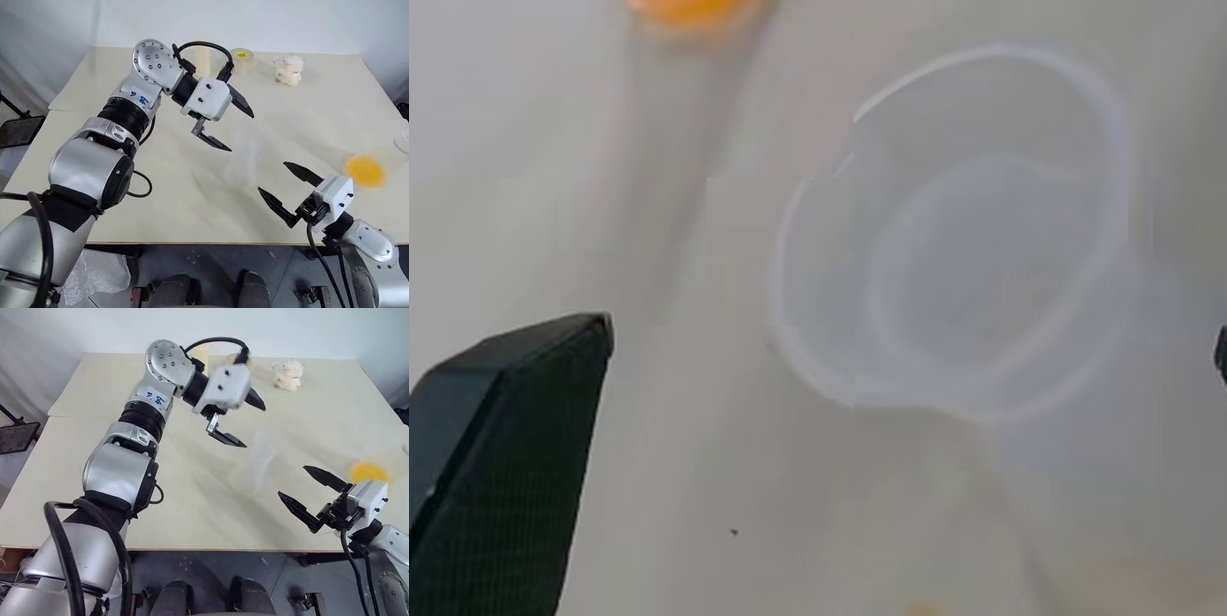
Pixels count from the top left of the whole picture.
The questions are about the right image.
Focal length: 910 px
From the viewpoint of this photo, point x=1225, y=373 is 10.2 centimeters away.
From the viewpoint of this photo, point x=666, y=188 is 44.4 centimeters away.
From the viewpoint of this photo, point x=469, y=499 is 6.6 centimeters away.
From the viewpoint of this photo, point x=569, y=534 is 8.7 centimeters away.
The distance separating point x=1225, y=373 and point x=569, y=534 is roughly 7.3 centimeters.
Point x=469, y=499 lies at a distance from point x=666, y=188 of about 38.8 centimeters.
